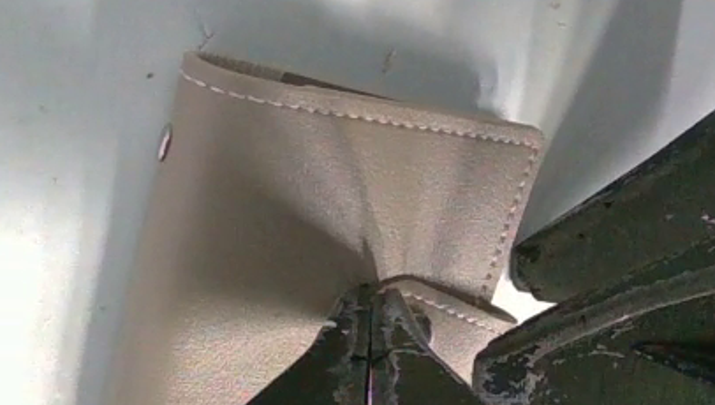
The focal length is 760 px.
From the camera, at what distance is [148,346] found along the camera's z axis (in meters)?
0.14

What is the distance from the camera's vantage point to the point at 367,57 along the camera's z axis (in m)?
0.14

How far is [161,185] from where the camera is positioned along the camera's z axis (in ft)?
0.44

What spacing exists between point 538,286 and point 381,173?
0.06 metres

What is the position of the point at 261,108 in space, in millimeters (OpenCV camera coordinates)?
(-16, -16, 131)

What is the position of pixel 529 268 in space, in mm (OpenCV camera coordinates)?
(40, 16, 177)

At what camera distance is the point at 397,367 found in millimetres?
102

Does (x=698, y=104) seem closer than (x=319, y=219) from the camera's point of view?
No

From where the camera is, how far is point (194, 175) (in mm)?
132

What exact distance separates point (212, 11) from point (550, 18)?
2.84 inches

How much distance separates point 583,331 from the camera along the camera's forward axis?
0.13 m

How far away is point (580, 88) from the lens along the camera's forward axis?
0.17 metres

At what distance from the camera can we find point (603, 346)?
5.15 inches

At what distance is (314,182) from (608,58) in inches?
3.08

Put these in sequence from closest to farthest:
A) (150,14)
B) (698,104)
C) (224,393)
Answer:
(150,14) → (224,393) → (698,104)

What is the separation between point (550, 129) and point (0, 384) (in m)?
0.12

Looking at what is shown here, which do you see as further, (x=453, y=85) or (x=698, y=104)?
(x=698, y=104)

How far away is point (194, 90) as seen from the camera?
130mm

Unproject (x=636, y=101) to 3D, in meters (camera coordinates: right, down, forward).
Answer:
(0.067, -0.024, 0.180)

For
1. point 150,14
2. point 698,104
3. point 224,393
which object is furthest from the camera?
point 698,104

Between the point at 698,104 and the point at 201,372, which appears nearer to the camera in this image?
the point at 201,372

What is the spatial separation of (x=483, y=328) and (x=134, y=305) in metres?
0.07

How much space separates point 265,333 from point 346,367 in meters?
0.05
